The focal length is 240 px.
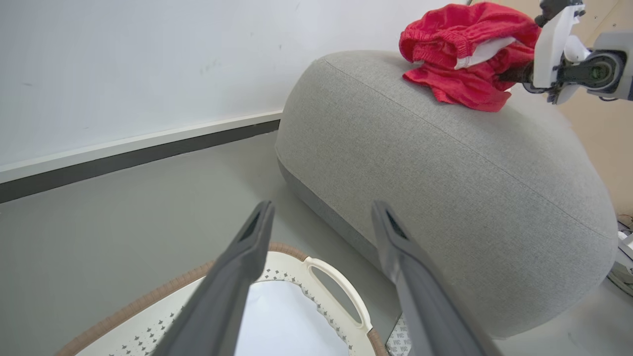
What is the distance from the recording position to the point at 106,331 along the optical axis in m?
0.20

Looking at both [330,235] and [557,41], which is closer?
[557,41]

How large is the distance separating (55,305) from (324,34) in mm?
828

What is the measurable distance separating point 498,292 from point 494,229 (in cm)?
9.5

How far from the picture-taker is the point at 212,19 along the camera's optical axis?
0.46m

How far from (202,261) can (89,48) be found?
38.6 centimetres

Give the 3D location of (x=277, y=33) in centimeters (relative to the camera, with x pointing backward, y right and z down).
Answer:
(-58.7, -10.1, -38.4)

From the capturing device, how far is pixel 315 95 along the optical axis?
41.5cm

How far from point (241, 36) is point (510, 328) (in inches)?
28.89

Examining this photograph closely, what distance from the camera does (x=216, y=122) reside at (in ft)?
2.03

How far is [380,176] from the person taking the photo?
14.78 inches

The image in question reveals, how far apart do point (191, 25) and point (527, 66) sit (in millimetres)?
555

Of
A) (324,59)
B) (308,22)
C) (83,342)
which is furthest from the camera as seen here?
(308,22)

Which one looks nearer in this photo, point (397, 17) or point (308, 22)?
point (308, 22)

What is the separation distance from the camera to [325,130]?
413 millimetres

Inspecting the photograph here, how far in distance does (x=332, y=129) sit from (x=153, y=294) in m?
0.33

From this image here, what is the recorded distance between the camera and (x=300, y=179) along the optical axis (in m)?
0.49

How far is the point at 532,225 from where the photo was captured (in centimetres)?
28.9

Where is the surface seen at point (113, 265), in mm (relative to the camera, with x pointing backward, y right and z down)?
(-368, -325, 121)

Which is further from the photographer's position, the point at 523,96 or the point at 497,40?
the point at 523,96

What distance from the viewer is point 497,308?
1.097 feet

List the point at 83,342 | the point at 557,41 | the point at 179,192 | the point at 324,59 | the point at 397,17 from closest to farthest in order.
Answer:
the point at 83,342, the point at 557,41, the point at 324,59, the point at 179,192, the point at 397,17

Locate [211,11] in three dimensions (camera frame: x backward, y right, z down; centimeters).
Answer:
(-45.0, -20.5, -34.3)
